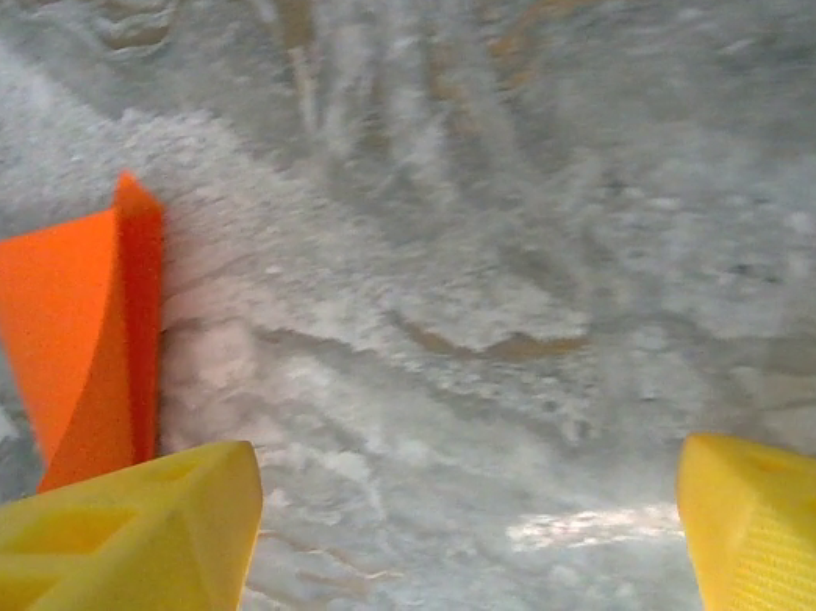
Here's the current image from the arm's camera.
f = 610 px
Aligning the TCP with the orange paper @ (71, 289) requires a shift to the left.
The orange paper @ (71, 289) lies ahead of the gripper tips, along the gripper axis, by 8 centimeters.
